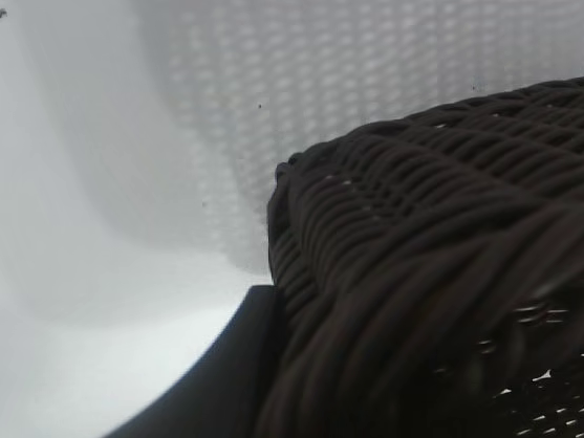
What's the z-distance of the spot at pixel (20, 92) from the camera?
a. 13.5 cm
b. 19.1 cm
b
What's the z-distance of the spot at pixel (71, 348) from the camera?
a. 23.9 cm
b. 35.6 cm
a
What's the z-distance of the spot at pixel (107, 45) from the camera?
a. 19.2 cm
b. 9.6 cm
a
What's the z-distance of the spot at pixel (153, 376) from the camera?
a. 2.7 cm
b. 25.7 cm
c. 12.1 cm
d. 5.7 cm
b
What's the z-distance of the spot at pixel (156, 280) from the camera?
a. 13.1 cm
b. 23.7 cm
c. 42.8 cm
b
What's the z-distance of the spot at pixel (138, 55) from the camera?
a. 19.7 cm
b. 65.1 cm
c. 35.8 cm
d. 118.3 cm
a
